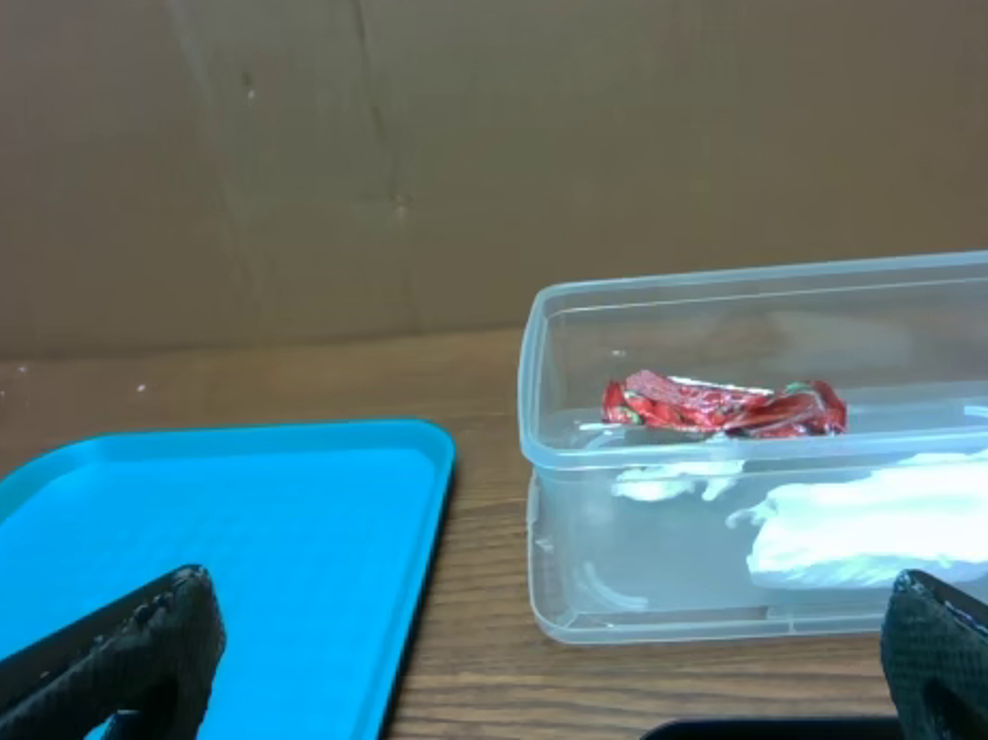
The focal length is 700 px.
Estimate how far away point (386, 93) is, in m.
0.559
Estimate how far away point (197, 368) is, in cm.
62.9
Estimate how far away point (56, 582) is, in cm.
38.1
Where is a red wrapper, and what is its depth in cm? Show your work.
Pixel: (655, 401)
Opposite edges: (604, 398), (845, 413)
Apparent size = sqrt((845 - 604)^2 + (413 - 398)^2) = 241 px
Physical size ≈ 13.1 cm
Distance from the camera = focal length * physical size / apparent size = 700 * 13.1 / 241 = 38.0 cm
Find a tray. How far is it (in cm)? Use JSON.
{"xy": [300, 505], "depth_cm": 42.4}
